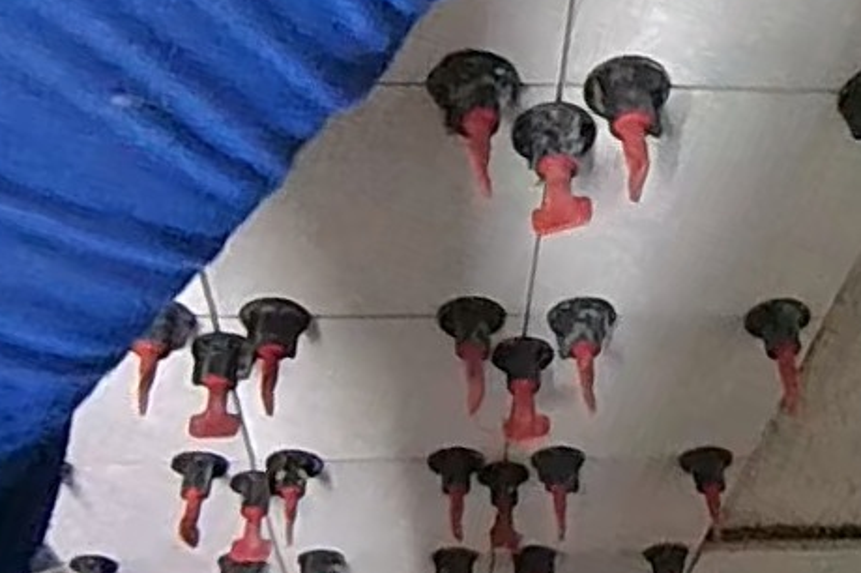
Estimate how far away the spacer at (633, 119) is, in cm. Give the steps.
Edges: (586, 77), (641, 198)
True span ≈ 4.8 cm
Span in pixels = √((641 − 586)² + (198 − 77)²) = 133 px
Focal length ≈ 1060 px
Distance = focal length × true span ÷ span in pixels = 1060 × 4.8 ÷ 133 = 38.3 cm
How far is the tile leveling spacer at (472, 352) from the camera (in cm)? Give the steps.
Edges: (439, 305), (477, 412)
True span ≈ 5.3 cm
Span in pixels = √((477 − 439)² + (412 − 305)²) = 114 px
Distance = focal length × true span ÷ span in pixels = 1060 × 5.3 ÷ 114 = 49.3 cm
